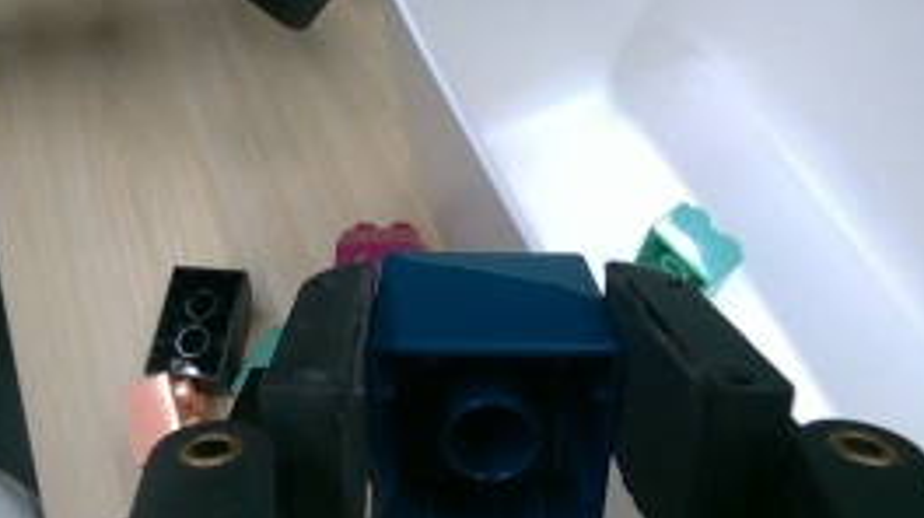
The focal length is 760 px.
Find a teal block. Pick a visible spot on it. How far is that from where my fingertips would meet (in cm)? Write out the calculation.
Where the fingertips would meet: pixel (481, 331), depth ≈ 11.2 cm
Teal block: pixel (687, 246), depth ≈ 28.2 cm
Ahead = object depth - fingertip depth = 28.2 - 11.2 = 17.0 cm
Right of the fingertips ≈ 9.0 cm
Down from the fingertips ≈ -1.9 cm
Total distance = √(ahead² + right² + down²) = √(17.0² + 9.0² + (-1.9)²) = 19.3 cm
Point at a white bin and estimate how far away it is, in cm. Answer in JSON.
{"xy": [841, 54], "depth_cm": 29.8}
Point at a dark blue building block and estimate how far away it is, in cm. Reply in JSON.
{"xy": [491, 348], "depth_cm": 9.3}
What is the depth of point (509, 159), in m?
0.347
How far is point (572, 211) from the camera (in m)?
0.332
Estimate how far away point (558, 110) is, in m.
0.355
